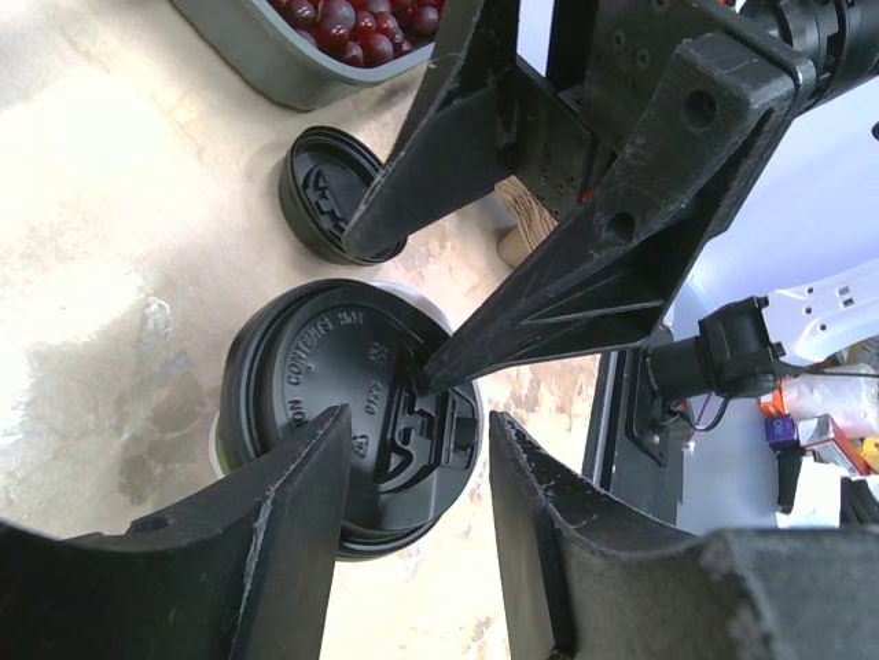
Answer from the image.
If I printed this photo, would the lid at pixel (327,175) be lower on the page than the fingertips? no
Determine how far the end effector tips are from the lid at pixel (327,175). about 0.241 metres
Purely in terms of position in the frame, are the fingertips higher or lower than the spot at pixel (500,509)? higher
